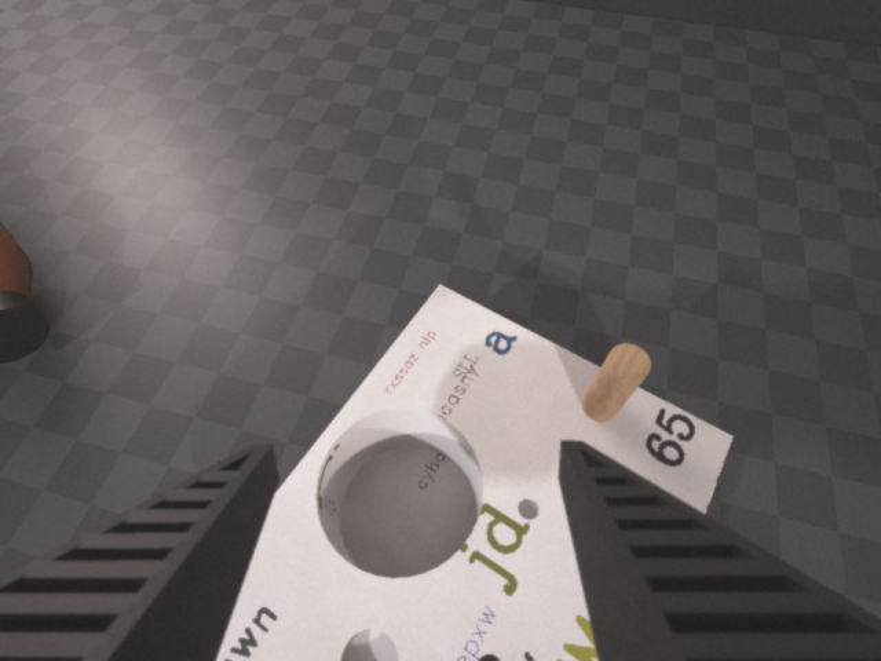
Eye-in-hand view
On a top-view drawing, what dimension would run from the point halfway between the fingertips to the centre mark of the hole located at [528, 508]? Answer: 32 mm
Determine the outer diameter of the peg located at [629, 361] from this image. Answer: 12 mm
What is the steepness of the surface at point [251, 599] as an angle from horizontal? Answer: 0 degrees
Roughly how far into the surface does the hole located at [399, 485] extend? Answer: 41 mm
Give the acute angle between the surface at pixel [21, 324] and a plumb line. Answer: 0 degrees
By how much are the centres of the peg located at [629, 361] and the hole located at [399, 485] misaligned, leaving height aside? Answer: 71 mm
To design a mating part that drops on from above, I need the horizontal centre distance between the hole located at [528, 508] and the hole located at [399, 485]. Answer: 40 mm
